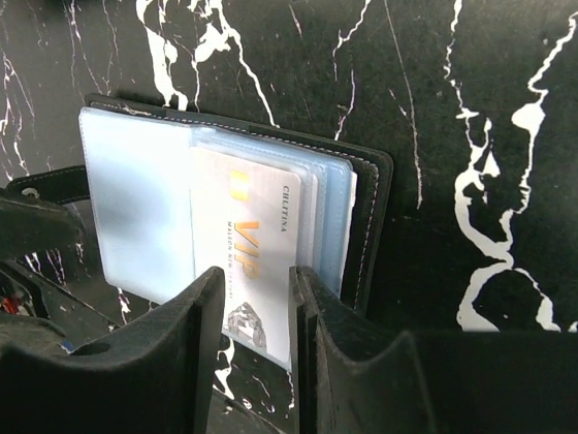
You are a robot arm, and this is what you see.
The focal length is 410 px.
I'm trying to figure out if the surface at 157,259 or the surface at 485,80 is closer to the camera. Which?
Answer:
The surface at 485,80
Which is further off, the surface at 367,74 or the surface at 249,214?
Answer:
The surface at 249,214
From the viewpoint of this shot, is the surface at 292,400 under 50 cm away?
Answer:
Yes
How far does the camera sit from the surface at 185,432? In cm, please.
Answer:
7.8 cm
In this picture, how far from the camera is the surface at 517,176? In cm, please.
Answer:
11.2 cm
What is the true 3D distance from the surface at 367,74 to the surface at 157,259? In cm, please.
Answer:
13.2 cm
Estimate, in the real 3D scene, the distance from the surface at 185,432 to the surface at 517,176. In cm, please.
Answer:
10.4 cm
